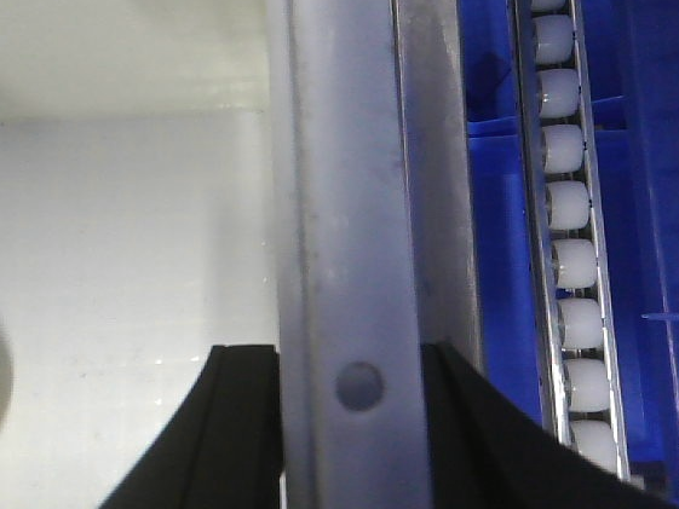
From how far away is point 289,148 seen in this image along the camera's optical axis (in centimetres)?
8.6

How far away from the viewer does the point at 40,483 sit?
0.290 meters

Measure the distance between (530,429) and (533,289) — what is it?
256 mm

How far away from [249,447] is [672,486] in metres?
0.317

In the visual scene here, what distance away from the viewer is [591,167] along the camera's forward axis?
350mm

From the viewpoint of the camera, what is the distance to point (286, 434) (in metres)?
0.088

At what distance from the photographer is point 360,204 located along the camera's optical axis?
8.4 cm

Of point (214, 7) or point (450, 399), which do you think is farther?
point (214, 7)

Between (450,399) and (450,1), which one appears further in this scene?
(450,1)

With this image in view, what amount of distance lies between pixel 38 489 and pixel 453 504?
0.275 m

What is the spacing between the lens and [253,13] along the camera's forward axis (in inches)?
8.09

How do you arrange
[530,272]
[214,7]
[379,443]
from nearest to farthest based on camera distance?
1. [379,443]
2. [214,7]
3. [530,272]

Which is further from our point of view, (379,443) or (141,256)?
(141,256)

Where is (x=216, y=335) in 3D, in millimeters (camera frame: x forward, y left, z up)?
(306, 63, -41)

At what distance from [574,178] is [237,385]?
12.16 inches

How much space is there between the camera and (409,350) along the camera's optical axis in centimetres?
7.9

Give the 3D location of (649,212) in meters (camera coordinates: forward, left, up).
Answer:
(0.314, -0.159, 0.022)

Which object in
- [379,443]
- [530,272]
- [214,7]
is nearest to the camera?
[379,443]

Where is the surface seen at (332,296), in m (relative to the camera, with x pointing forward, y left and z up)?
(0.081, 0.001, -0.006)

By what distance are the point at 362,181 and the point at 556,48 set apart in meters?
0.333

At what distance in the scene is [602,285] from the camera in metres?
0.352

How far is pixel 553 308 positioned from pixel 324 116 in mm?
290

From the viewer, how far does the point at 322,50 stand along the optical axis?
8.4 cm
